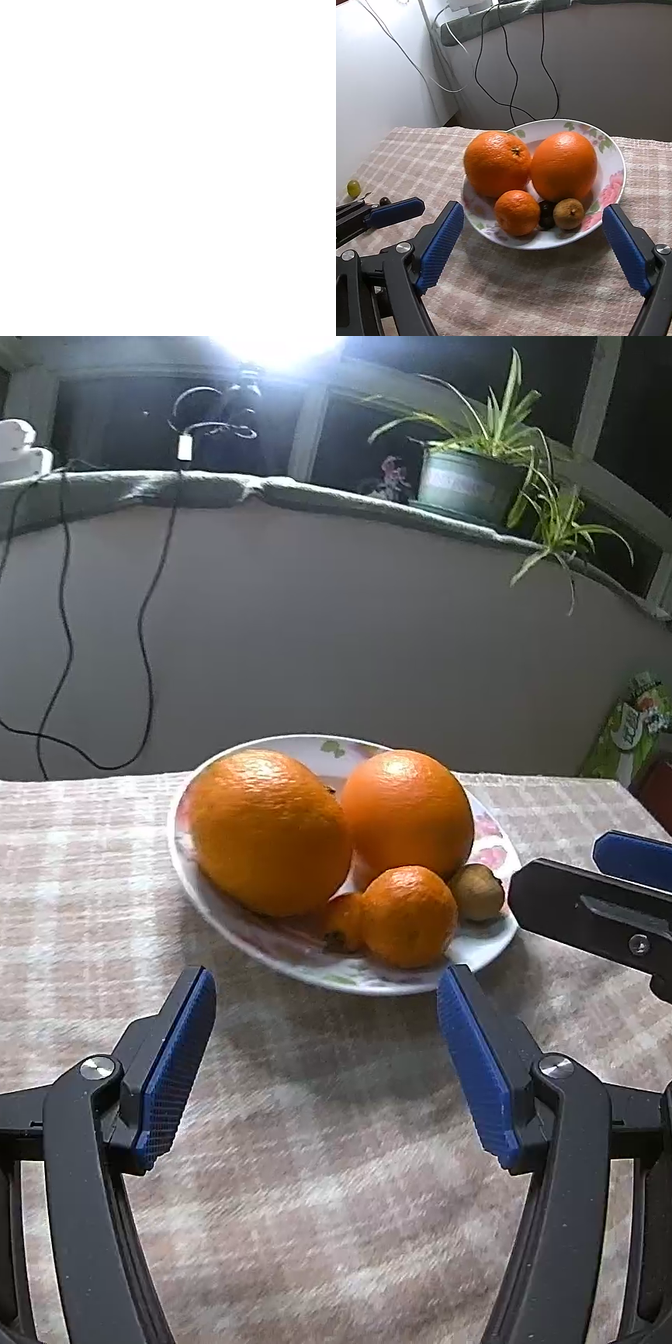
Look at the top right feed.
Give me the depth of the plate seen at (615, 152).
=> ~0.216 m.
Give me the depth of the tangerine seen at (517, 212).
=> ~0.164 m.
Give me the depth of the small brown fruit seen at (568, 213).
=> ~0.162 m.
Would the small brown fruit seen at (568, 213) make it through a 0.062 m-wide passage? Yes or no?
=> Yes.
